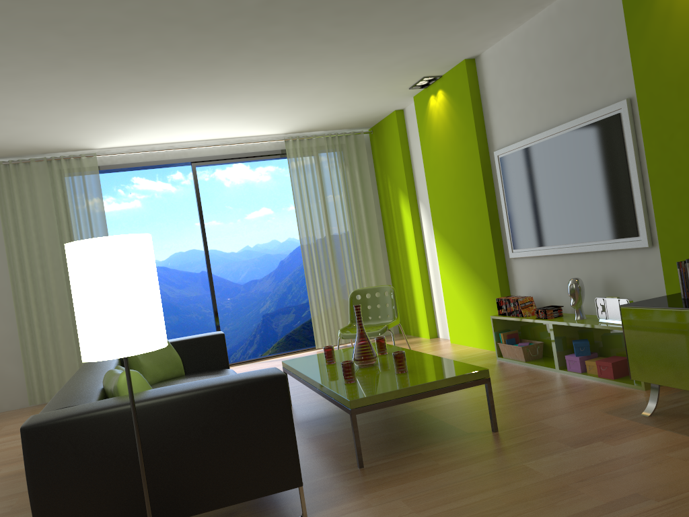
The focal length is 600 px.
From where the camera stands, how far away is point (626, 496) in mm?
2272

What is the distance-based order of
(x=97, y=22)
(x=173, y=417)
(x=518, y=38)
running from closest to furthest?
(x=173, y=417)
(x=97, y=22)
(x=518, y=38)

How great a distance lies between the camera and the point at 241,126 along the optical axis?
6457mm

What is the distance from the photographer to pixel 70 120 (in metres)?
5.30

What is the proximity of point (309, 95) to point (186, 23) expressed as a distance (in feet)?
6.87

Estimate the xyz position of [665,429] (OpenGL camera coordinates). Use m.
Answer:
(1.56, -0.83, -2.90)

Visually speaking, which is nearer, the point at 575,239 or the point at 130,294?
the point at 130,294

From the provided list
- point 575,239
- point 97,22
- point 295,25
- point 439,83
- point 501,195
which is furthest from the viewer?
point 439,83

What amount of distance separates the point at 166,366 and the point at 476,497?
263 centimetres

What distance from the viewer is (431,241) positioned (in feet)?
21.7

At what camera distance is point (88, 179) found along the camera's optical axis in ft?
21.2

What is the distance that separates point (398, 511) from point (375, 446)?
0.87 metres

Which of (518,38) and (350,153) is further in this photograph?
(350,153)

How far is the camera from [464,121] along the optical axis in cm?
542

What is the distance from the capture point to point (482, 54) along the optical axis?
5.18 metres

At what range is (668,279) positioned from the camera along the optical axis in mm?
3524

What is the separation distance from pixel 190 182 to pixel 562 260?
9961 mm

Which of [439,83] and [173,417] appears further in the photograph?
[439,83]

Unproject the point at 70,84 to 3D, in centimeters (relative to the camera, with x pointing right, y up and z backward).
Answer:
(-203, 129, -443)

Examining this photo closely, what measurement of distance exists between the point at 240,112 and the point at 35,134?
1.91m

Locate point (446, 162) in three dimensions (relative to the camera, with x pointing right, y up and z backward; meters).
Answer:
(1.00, 0.94, -5.85)

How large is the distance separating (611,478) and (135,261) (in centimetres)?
205

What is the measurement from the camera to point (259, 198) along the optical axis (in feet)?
43.6
